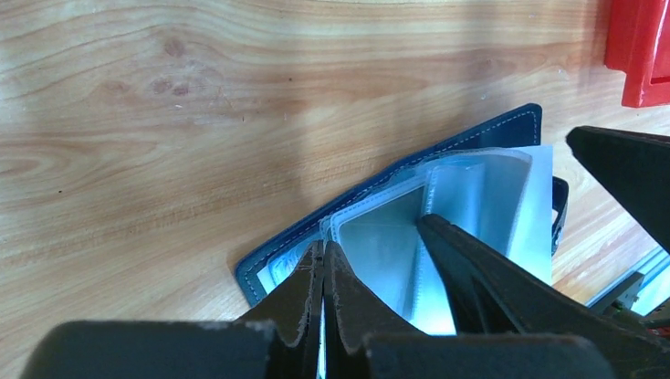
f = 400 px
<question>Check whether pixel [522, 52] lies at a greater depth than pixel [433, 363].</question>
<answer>Yep.</answer>
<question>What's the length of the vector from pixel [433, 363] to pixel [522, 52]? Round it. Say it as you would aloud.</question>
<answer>Eight inches.</answer>
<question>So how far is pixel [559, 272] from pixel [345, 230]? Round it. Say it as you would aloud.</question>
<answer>Eleven inches.</answer>
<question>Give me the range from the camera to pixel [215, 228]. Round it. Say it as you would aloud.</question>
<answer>Five inches.</answer>
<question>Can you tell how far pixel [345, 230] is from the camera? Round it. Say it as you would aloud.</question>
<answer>Six inches.</answer>
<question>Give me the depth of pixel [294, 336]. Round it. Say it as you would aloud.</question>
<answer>Three inches.</answer>
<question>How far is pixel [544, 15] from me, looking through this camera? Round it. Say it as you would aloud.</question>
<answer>Eight inches.</answer>
